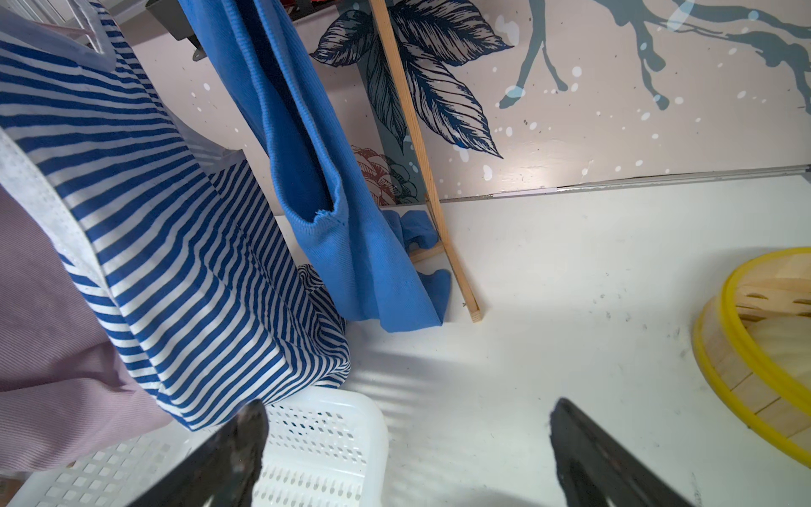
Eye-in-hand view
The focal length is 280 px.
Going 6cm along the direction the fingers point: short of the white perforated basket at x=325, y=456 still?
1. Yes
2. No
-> 1.
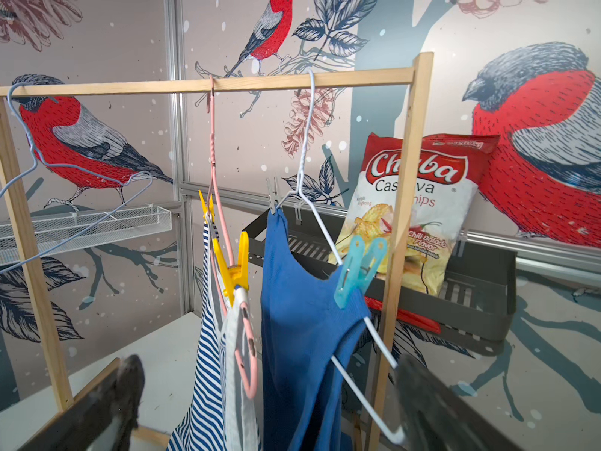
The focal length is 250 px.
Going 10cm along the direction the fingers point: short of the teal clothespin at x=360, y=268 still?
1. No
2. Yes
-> 1.
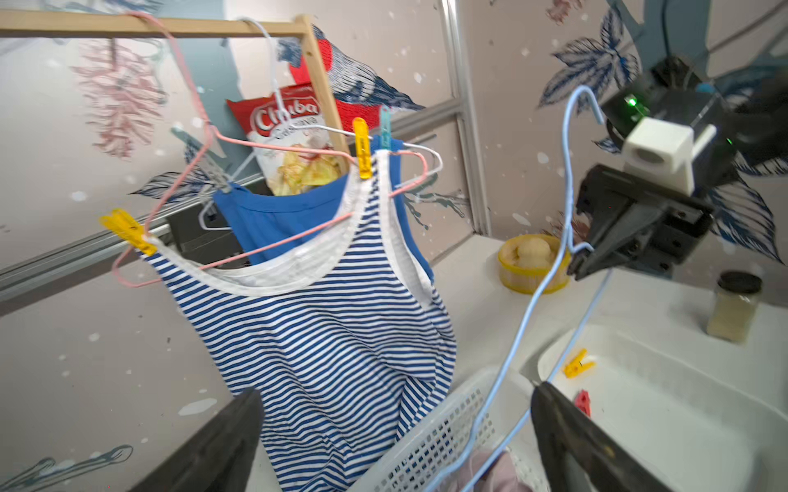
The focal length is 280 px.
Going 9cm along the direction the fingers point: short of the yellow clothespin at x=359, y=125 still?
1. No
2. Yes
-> 2.
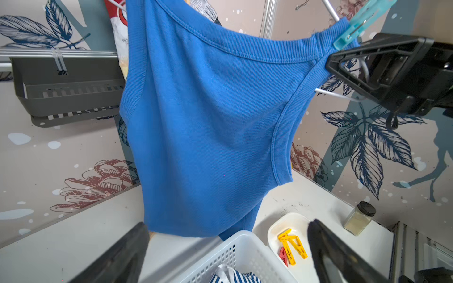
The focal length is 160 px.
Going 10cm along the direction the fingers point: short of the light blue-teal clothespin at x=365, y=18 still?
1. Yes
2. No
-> 1.
